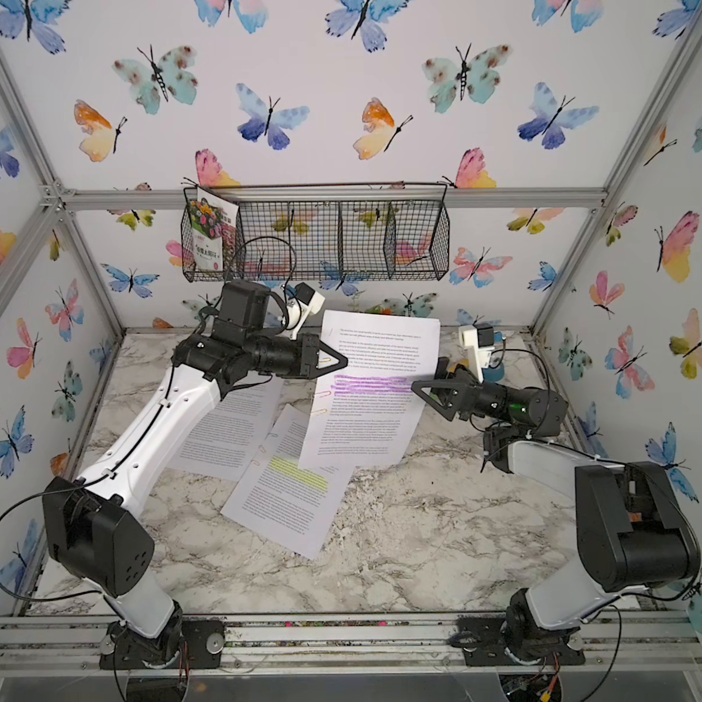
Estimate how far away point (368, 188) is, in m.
0.96
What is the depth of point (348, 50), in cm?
76.2
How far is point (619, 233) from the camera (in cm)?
94.7
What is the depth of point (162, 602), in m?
0.63
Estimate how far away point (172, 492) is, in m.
0.93
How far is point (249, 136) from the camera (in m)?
0.88
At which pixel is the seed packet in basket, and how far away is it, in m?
(210, 217), 0.896 m
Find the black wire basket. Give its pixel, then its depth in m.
(360, 230), 0.986 m
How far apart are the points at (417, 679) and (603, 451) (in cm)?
65.8
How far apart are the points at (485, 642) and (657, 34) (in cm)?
107.1
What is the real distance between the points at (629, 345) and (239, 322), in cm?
83.0
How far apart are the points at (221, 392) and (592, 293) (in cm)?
93.5
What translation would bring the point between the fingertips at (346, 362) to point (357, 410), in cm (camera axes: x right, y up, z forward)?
2.2, -8.1, 3.1
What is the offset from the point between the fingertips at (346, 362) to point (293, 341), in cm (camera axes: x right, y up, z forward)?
-8.4, 3.0, -5.3
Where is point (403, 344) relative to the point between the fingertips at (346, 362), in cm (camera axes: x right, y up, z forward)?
9.8, 3.0, 2.0
